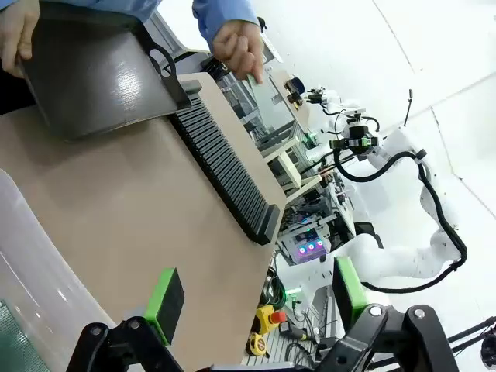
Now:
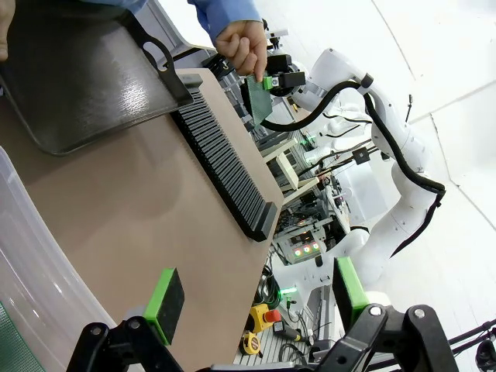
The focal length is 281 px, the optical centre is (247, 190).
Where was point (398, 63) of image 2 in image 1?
[397, 58]
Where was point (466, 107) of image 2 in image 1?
[466, 99]
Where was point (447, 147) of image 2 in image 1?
[449, 140]
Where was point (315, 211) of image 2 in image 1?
[319, 208]
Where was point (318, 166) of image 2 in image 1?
[320, 163]
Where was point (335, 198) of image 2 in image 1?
[338, 195]
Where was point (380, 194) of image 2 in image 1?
[382, 190]
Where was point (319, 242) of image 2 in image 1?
[324, 239]
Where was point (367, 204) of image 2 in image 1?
[370, 200]
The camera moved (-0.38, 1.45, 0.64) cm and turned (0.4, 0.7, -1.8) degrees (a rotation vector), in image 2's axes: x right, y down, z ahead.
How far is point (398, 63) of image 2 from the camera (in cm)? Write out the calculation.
In image 1: (397, 58)
Lens distortion: too large to triangulate
Depth by eye: about 332.7 cm
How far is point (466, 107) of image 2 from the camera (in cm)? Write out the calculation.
In image 1: (466, 99)
Lens distortion: too large to triangulate
Depth by eye: about 324.9 cm
